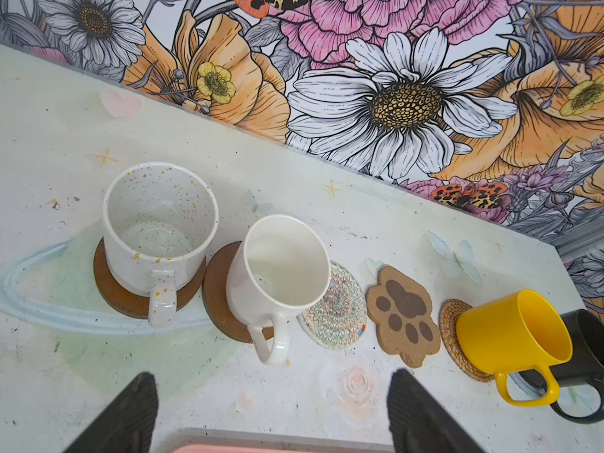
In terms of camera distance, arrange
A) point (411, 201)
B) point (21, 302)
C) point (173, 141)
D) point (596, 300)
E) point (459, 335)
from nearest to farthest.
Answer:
point (21, 302), point (173, 141), point (459, 335), point (411, 201), point (596, 300)

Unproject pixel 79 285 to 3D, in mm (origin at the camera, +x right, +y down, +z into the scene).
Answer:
(-212, 52, 279)

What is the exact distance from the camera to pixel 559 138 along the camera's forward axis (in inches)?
21.51

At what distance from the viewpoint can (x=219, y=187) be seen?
411mm

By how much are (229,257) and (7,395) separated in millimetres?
212

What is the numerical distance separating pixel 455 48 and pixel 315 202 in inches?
10.47

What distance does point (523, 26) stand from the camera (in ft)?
1.320

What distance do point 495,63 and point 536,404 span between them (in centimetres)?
40.1

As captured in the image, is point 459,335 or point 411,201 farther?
point 411,201

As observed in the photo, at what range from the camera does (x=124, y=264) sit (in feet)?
0.751

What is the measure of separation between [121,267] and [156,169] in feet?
0.271

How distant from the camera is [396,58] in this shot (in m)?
0.428

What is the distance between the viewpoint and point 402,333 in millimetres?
425

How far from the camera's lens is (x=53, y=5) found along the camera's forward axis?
35.8cm

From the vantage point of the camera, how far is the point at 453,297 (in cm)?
51.8

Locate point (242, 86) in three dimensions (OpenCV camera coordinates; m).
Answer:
(-0.092, -0.197, 0.454)

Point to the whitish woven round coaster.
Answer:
(337, 312)

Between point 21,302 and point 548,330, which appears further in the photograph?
point 548,330
